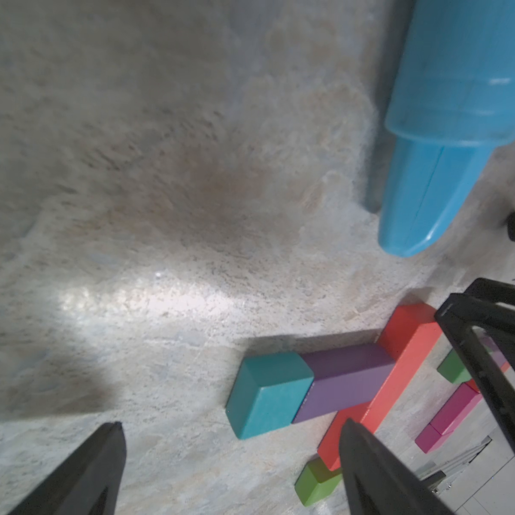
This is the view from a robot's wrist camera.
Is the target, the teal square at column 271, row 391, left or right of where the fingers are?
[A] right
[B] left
[A] right
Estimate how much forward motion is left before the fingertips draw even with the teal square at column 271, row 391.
17 millimetres
